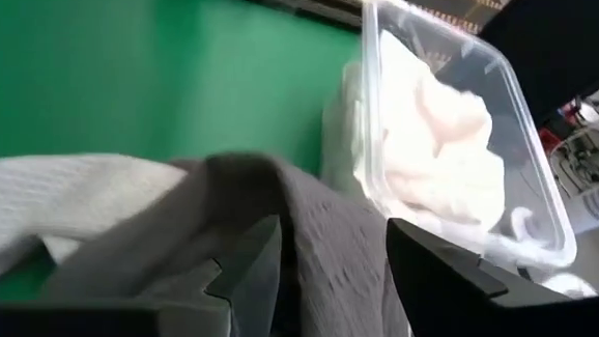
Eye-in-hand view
Estimate the distance that separates point <512, 110> and point <115, 39>. In inches, please. Roughly is fine. Answer in JSON.
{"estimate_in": 18}
In this image, is point <512, 110> over 7 inches away from the camera? Answer in JSON.
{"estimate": true}
How far does the camera sit from point <68, 146>, in inches? Roughly is fine. Answer in JSON.
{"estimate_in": 12}
